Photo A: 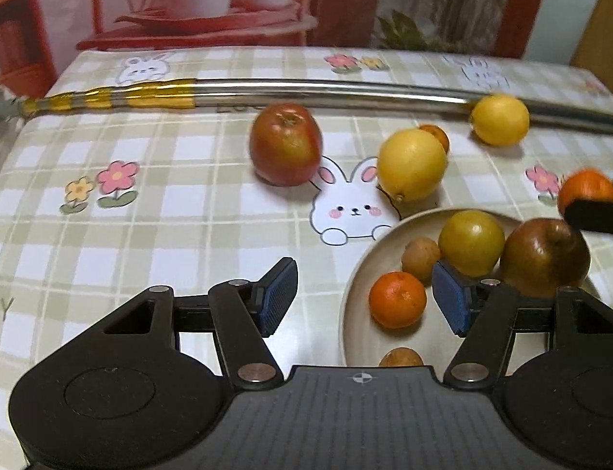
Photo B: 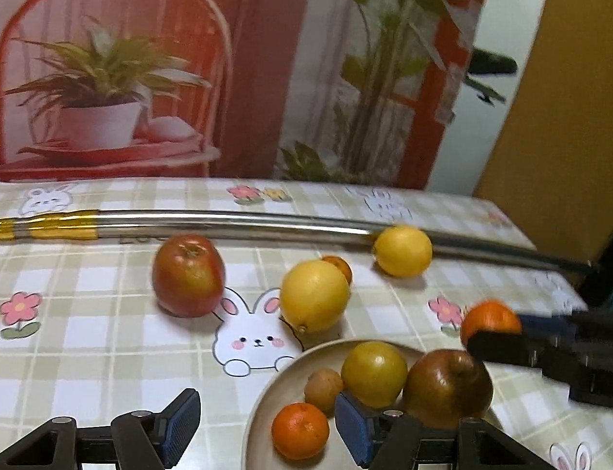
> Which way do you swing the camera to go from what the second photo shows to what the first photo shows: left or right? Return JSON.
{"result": "left"}
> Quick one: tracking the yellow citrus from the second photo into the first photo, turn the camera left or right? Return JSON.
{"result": "right"}
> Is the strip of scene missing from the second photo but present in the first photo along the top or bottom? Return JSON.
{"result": "bottom"}
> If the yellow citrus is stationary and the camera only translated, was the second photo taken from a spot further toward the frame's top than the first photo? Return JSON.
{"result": "yes"}
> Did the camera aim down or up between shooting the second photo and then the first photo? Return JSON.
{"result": "down"}
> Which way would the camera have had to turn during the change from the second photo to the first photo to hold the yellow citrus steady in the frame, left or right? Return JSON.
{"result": "right"}
